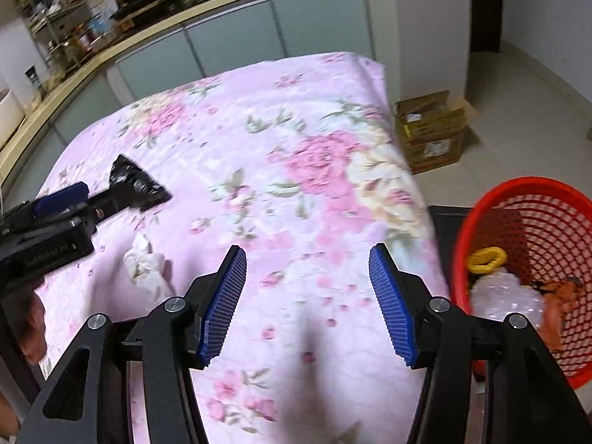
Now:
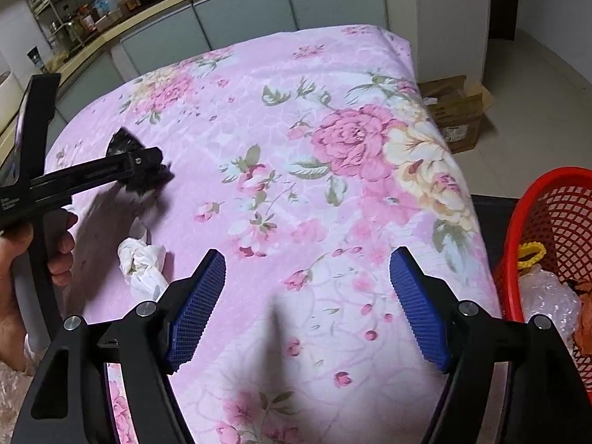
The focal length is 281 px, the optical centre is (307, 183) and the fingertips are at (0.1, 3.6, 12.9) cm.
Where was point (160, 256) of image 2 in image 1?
[161, 262]
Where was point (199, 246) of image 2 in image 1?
[193, 254]
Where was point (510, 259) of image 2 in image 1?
[459, 262]
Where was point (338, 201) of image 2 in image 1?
[306, 215]
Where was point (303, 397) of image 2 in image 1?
[276, 373]
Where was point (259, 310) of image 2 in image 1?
[242, 304]
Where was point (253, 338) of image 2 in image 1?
[237, 326]
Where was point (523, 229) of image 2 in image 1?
[476, 234]
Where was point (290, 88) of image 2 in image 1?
[271, 117]
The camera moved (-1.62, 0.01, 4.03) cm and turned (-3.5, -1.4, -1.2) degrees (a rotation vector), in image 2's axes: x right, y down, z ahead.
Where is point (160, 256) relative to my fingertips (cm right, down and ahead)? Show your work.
Match in image 1: (161, 262)
Lens distortion: too large to triangulate
Estimated depth ≈ 17.5 cm
Right of the camera ≈ -10.4 cm
Down from the camera ≈ 5.2 cm
Offset = (right, down, depth) − fingertips = (-10.4, 5.2, 17.5) − (0.1, 3.6, 12.9) = (-10.5, 1.6, 4.6) cm
Between the fingers? no
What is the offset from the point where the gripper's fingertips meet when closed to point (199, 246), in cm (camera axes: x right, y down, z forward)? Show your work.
Match in image 1: (193, 254)
Lens distortion: too large to triangulate
Estimated depth ≈ 19.2 cm
Right of the camera ≈ -8.0 cm
Down from the camera ≈ 4.7 cm
Offset = (right, down, depth) − fingertips = (-8.0, 4.7, 19.2) − (0.1, 3.6, 12.9) = (-8.1, 1.1, 6.3) cm
Between the fingers? no
